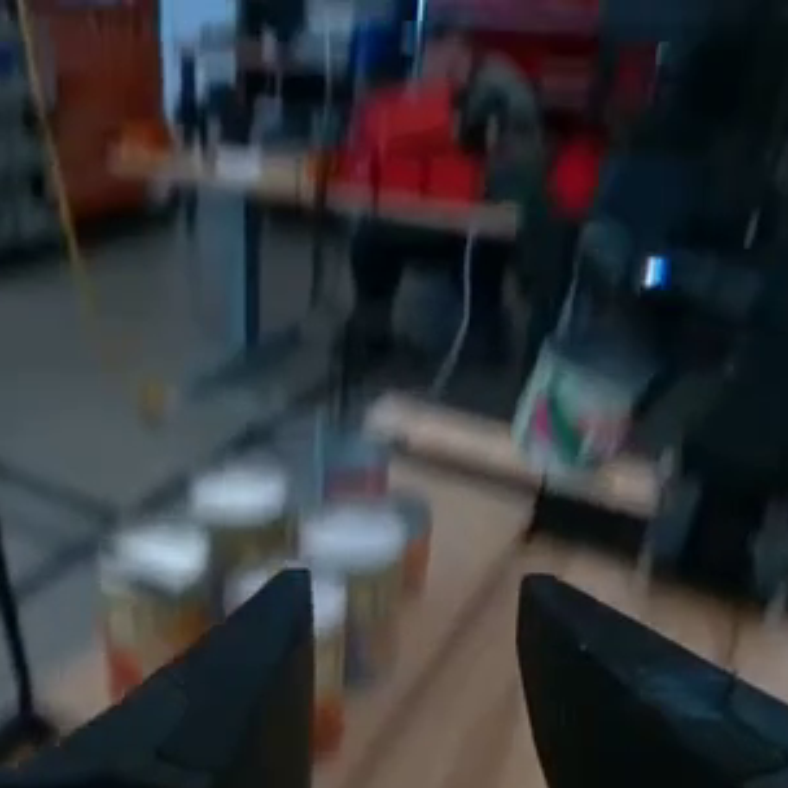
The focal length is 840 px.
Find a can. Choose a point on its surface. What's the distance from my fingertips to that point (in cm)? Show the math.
Where the fingertips would meet: pixel (433, 622), depth ≈ 11.0 cm
Can: pixel (156, 556), depth ≈ 48.6 cm
Ahead = object depth − fingertip depth = 48.6 − 11.0 = 37.6 cm
Right of the fingertips ≈ -12.5 cm
Down from the fingertips ≈ 2.8 cm
Straight-line distance = √(ahead² + right² + down²) = √(37.6² + (-12.5)² + 2.8²) = 39.7 cm
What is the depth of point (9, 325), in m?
3.526
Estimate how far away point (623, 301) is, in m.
0.408
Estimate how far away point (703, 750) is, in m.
0.064
